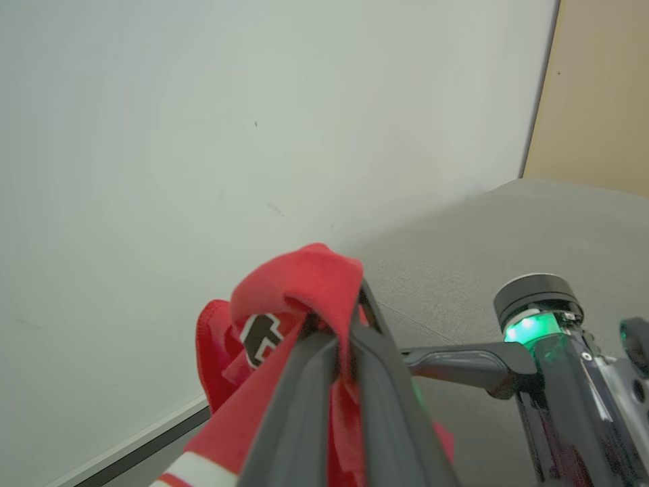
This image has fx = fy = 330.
Which one is more distant from the lens: pixel 246,218 or pixel 132,180?
Answer: Pixel 246,218.
What's the length of the vector from pixel 127,439 to pixel 57,270? Roughly is fine. Don't use digits.
Answer: Thirty-seven centimetres.
depth check: pixel 127,439 beyond pixel 57,270? (Y/N)
Answer: Y.
